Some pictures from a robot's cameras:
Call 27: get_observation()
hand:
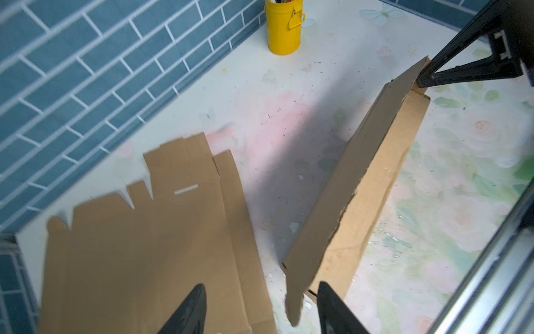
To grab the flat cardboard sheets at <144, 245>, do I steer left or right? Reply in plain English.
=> Hmm, left.
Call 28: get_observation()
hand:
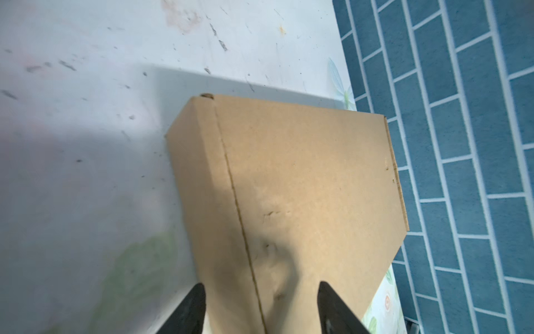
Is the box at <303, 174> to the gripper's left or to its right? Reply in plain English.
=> Easy: right.
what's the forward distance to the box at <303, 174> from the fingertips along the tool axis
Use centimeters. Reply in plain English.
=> Roughly 4.8 cm ahead of the tips.
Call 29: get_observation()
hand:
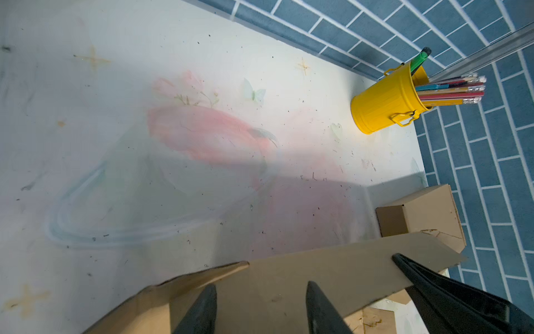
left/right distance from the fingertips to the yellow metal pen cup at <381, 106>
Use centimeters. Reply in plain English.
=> 25.4 cm to the right or so.
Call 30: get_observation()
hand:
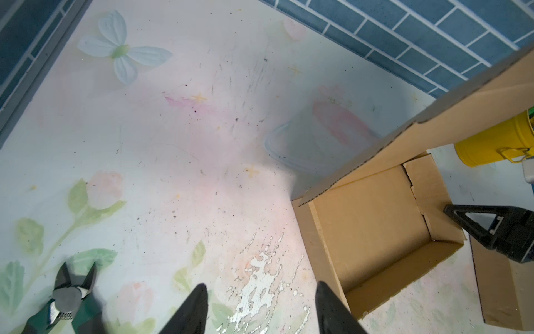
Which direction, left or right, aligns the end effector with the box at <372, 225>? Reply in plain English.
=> Right!
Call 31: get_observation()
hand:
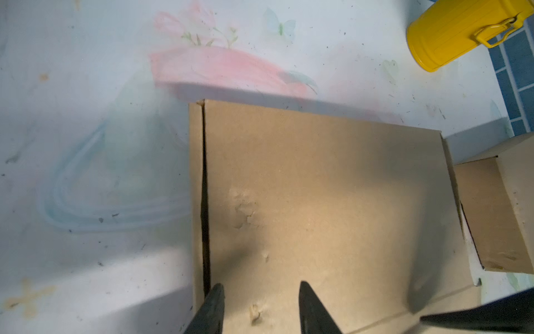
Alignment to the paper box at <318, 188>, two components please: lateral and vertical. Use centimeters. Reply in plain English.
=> About 4.9 cm to the right and 1.6 cm up.
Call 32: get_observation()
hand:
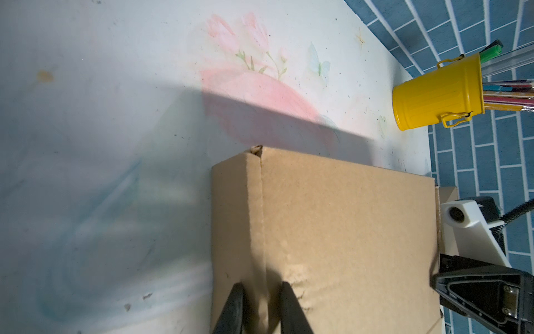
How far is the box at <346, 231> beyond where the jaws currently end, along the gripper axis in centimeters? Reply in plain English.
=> About 3.9 cm along the axis.
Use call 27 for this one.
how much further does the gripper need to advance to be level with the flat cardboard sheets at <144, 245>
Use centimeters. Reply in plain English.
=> The flat cardboard sheets at <144, 245> are 24.3 cm ahead.
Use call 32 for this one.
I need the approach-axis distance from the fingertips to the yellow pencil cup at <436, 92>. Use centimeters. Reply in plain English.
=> 30.0 cm along the approach axis.
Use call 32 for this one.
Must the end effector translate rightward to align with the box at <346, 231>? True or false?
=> true
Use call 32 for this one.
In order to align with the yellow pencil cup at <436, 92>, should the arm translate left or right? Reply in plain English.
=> Right!
